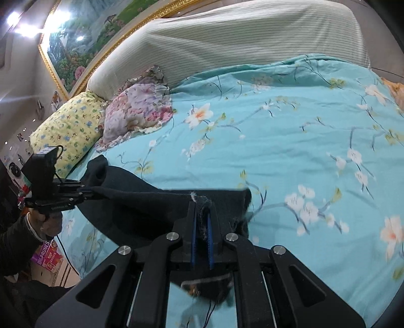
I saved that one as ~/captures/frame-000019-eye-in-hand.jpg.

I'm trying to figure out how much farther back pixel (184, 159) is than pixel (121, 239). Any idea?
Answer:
109 millimeters
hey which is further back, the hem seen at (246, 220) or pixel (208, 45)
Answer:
pixel (208, 45)
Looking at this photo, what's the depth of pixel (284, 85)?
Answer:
365 millimeters
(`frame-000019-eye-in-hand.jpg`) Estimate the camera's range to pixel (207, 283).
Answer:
137 millimeters
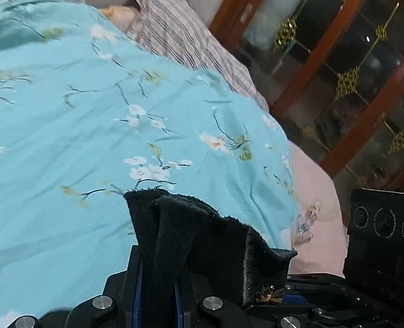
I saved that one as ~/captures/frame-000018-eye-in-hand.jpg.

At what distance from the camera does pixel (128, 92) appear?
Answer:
399 millimeters
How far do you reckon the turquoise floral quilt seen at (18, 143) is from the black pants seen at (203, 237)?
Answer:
251 millimeters
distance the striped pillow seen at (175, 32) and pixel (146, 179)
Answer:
1227 millimeters
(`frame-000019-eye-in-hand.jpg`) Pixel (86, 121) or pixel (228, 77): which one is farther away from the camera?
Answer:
pixel (86, 121)
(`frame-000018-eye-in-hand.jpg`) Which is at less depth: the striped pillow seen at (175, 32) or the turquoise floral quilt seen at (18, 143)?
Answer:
the turquoise floral quilt
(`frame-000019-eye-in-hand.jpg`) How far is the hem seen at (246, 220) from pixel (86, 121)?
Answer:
892 millimeters
